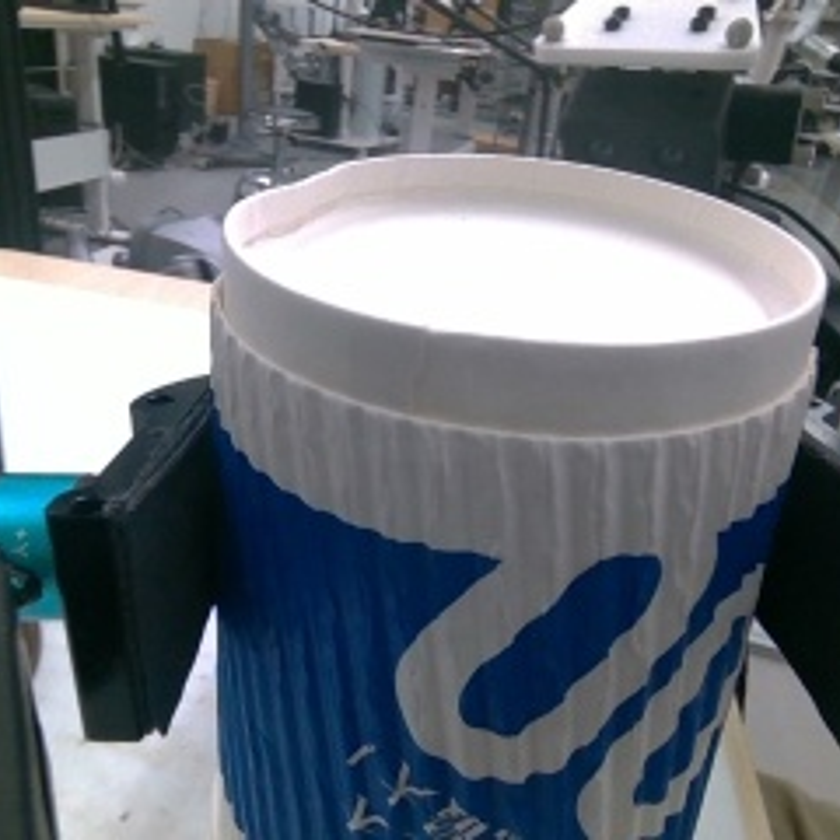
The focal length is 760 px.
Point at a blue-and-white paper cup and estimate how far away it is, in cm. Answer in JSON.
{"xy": [512, 330], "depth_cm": 6.1}
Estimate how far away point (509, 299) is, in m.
0.070
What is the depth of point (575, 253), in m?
0.085
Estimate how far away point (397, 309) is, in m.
0.063
